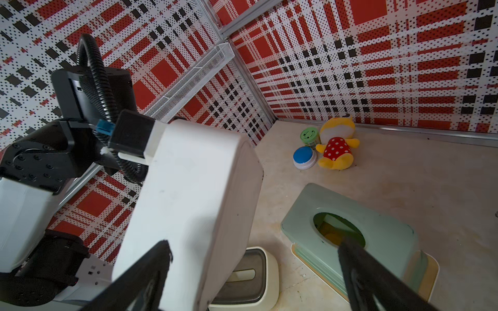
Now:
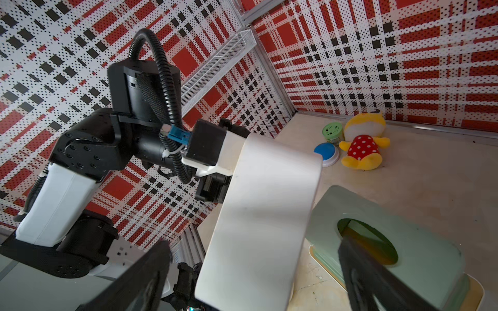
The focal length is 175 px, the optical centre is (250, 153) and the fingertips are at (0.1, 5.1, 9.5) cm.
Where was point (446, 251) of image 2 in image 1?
[402, 232]
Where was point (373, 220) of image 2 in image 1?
[345, 213]
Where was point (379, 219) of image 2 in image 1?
[348, 210]
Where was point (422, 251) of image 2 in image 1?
[384, 234]
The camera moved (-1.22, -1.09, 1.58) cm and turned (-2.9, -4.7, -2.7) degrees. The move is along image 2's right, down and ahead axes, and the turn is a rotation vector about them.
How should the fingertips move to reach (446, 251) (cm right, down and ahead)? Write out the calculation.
Match in image 1: (402, 232)
Lens distortion: small
With the camera's turn undone = (402, 232) rotated by (2.9, 4.7, 2.7) degrees = (421, 235)
Disparity in x = 421 - 446 = -25 px
Pixels from centre = 421 - 250 = 171 px
Depth = (focal length * move right - pixels from centre * move ahead) / disparity = (175 * (-1.22) - 171 * 1.58) / (-25) = (-213.5 - 270.18) / (-25) = -483.68 / (-25) = 19.3 cm
Right of the camera ~ 21.7 cm
Down from the camera ~ 10.2 cm
From the fingertips = (right, down, depth) - fingertips = (21.7, 10.2, 19.3) - (0.1, 5.1, 9.5) = (21.6, 5.1, 9.8) cm
Would closing now pinch that exact spot? no
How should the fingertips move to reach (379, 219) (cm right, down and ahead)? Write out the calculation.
Match in image 1: (348, 210)
Lens distortion: small
With the camera's turn undone = (348, 210) rotated by (2.9, 4.7, 2.7) degrees = (363, 208)
Disparity in x = 363 - 379 = -16 px
Pixels from centre = 363 - 250 = 113 px
Depth = (focal length * move right - pixels from centre * move ahead) / disparity = (175 * (-1.22) - 113 * 1.58) / (-16) = (-213.5 - 178.54) / (-16) = -392.04 / (-16) = 24.5 cm
Right of the camera ~ 18.0 cm
Down from the camera ~ 8.8 cm
From the fingertips = (right, down, depth) - fingertips = (18.0, 8.8, 24.5) - (0.1, 5.1, 9.5) = (17.9, 3.7, 15.0) cm
Would closing now pinch that exact spot? no
